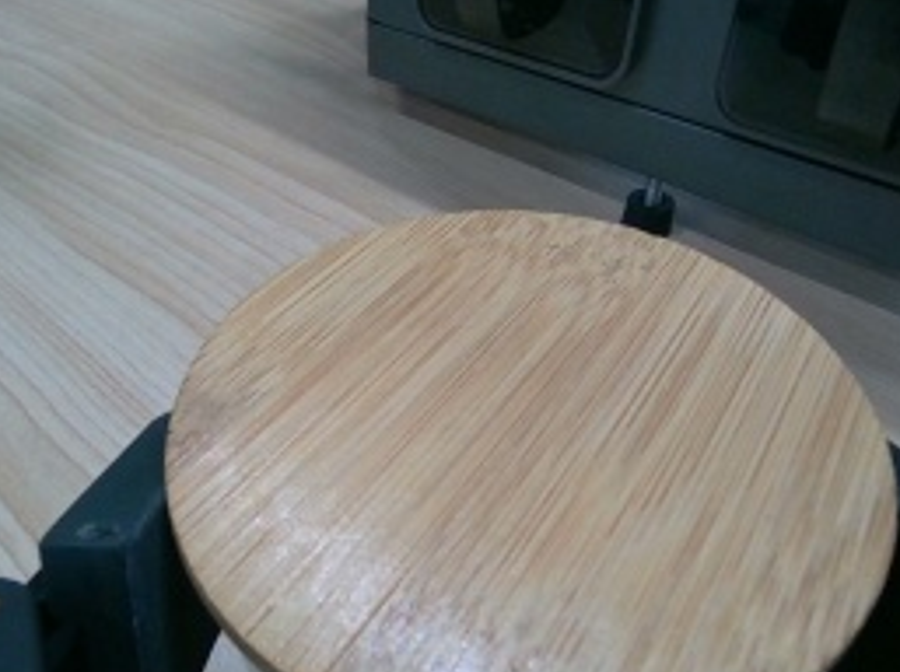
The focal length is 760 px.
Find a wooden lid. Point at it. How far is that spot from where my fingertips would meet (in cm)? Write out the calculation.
Where the fingertips would meet: pixel (489, 445), depth ~ 11.2 cm
Wooden lid: pixel (530, 481), depth ~ 5.8 cm
Forward = object depth - fingertip depth = 5.8 - 11.2 = -5.4 cm
Right of the fingertips ~ -0.1 cm
Down from the fingertips ~ 0.0 cm
Straight-line distance = sqrt(forward**2 + right**2 + down**2) = sqrt((-5.4)**2 + (-0.1)**2 + 0.0**2) = 5.4 cm
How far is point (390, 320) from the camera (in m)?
0.071
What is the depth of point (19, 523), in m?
0.170
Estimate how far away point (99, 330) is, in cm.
21.7
